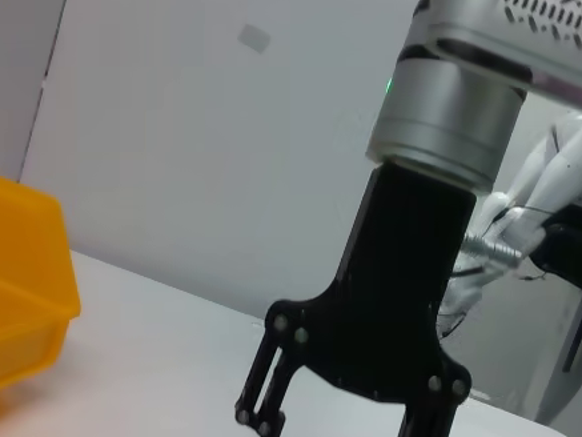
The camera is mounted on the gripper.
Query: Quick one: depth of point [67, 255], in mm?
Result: 498 millimetres
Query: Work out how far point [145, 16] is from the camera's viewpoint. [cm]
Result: 82.0 centimetres
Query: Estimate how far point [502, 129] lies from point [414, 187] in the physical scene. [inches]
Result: 1.7 inches
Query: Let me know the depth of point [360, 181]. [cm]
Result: 81.7 centimetres
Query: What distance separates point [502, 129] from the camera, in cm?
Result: 35.0 centimetres
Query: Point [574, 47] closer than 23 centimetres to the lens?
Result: No
